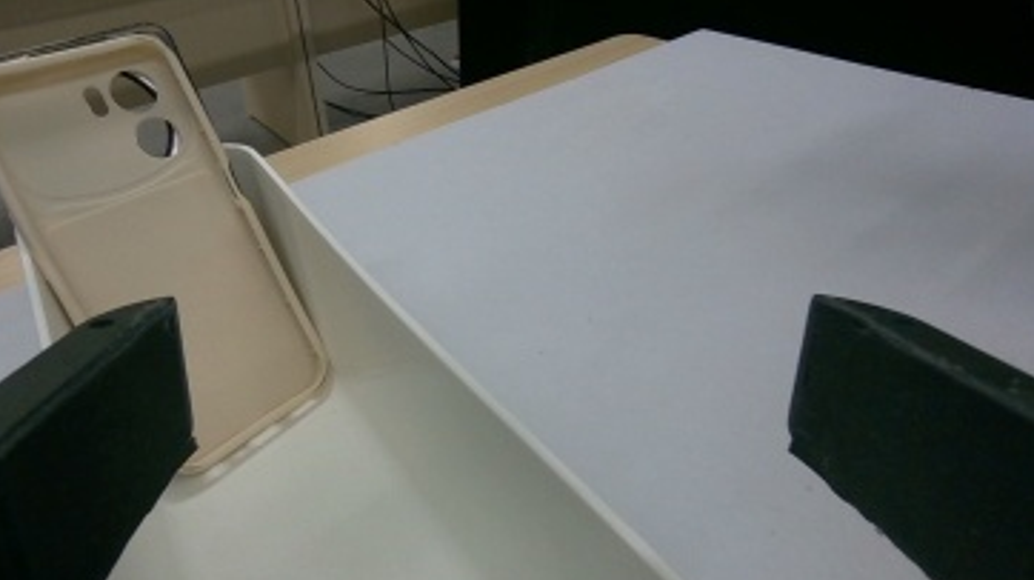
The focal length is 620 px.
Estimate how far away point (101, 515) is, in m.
0.070
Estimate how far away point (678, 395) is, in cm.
27.2
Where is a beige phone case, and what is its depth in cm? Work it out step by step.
Location: (84, 118)
Opposite edges: (48, 46), (246, 442)
Span in pixels = sqrt((246 - 48)^2 + (442 - 46)^2) = 443 px
True span: about 17.4 cm
Distance = focal length * true span / span in pixels = 620 * 17.4 / 443 = 24.4 cm
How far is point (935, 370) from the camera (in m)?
0.069
